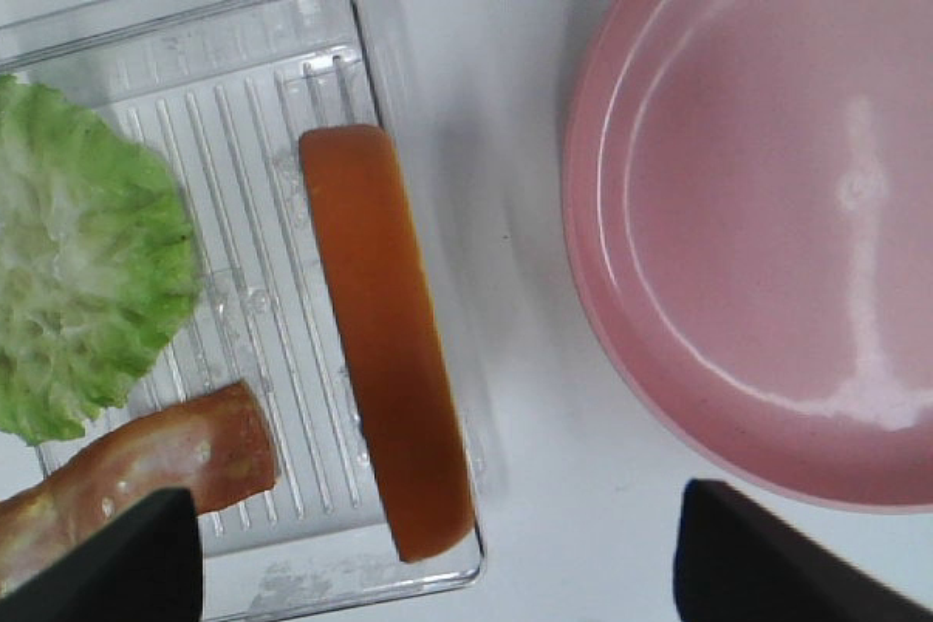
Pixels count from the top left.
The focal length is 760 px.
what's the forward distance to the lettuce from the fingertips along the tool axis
15.4 centimeters
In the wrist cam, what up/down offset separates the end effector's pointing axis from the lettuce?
Up: 0.1 centimeters
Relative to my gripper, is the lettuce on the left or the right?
Left
